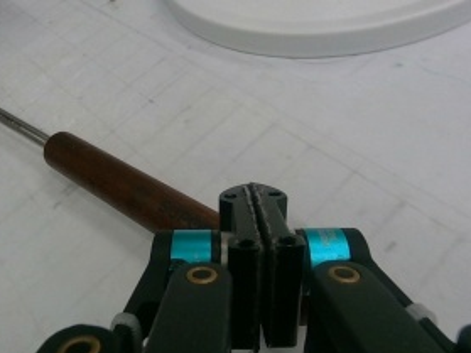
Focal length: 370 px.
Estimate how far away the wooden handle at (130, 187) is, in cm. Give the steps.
Real size ≈ 1.7 cm
Endpoints: (118, 211), (139, 170)
Apparent size = √((139 − 118)² + (211 − 170)²) = 46 px
Distance from the camera = focal length × real size / apparent size = 370 × 1.7 / 46 = 13.7 cm
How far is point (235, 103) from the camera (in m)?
0.165
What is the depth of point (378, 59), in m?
0.159
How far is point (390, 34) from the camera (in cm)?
15.6
